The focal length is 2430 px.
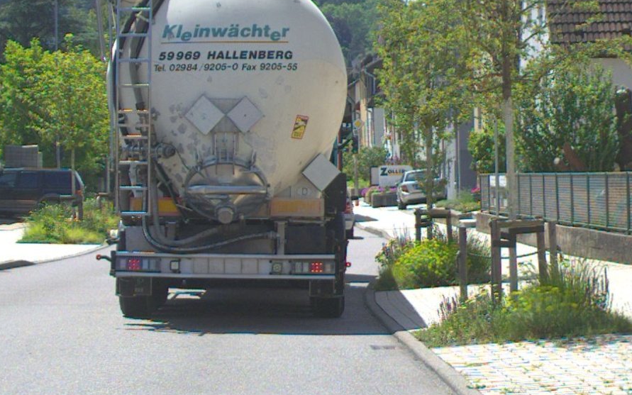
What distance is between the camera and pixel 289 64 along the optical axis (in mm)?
24532

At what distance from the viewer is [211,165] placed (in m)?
24.6

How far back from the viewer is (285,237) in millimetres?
24696

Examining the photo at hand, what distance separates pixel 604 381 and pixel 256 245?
8299 mm

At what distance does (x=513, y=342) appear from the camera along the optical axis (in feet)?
69.9

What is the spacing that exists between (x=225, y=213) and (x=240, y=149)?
84cm

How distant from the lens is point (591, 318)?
21517 mm

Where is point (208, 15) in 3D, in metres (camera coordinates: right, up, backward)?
(-1.09, 1.83, -24.63)

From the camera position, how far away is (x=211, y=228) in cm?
2522

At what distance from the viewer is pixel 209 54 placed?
24520 mm

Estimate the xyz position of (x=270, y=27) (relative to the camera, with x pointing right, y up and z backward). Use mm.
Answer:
(-456, 1706, -24553)

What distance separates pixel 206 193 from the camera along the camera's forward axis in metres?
24.8

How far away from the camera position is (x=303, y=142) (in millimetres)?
24722

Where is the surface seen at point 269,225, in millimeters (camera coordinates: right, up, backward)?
(-480, -287, -25202)
